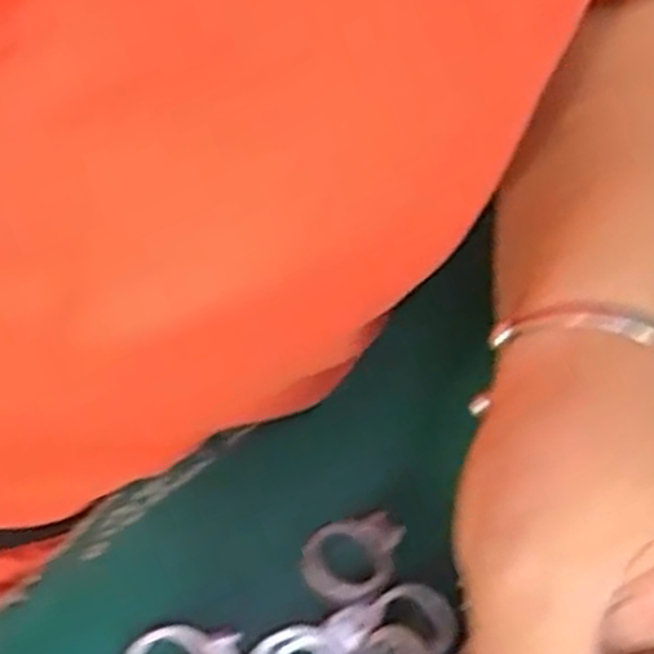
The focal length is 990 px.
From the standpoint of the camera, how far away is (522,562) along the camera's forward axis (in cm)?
18.2

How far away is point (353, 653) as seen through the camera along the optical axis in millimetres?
289

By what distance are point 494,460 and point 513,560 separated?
0.086 ft

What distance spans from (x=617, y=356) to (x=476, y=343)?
0.120m

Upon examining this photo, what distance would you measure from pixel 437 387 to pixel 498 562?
0.152 m

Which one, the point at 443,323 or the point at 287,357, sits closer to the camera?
the point at 287,357

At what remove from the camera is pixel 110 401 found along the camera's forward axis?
251mm

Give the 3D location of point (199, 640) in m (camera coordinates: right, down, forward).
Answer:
(-0.038, 0.094, 0.290)

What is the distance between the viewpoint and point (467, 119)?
0.218 m

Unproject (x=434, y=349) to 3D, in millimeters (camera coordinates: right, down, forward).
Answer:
(37, 8, 342)

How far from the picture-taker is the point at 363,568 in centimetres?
30.6

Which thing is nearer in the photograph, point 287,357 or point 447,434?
point 287,357

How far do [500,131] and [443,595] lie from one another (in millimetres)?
148

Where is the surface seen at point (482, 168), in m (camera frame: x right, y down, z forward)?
(0.036, -0.036, 0.233)

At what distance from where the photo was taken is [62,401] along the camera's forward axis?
0.796 feet

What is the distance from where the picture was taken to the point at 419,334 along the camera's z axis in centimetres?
34.6

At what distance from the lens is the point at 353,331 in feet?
0.890

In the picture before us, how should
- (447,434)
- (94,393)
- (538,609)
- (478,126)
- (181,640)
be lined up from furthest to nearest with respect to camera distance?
(447,434) → (181,640) → (94,393) → (478,126) → (538,609)

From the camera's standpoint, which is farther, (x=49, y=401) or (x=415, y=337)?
(x=415, y=337)

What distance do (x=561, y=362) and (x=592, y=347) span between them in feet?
0.037

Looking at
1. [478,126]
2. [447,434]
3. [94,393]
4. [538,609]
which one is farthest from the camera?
[447,434]

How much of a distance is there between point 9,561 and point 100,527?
0.057 m

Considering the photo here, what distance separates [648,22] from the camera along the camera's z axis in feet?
0.871
